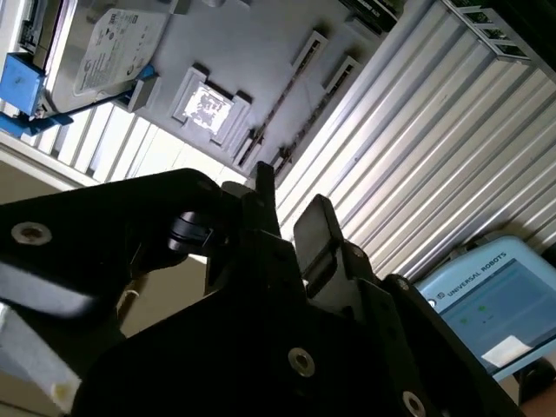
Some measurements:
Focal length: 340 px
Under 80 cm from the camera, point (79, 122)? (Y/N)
Y
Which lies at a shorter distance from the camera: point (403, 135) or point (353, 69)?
Of point (353, 69) and point (403, 135), the one nearer the lens is point (353, 69).
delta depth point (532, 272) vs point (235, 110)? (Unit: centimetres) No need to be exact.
The depth of point (532, 272) minus the depth of point (235, 110) comes out to 6 cm.
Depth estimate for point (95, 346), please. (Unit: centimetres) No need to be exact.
From where the picture was taken, point (95, 346) is about 6 cm away.
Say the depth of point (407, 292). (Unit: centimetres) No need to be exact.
In this image, the depth of point (407, 292) is roughly 11 cm.
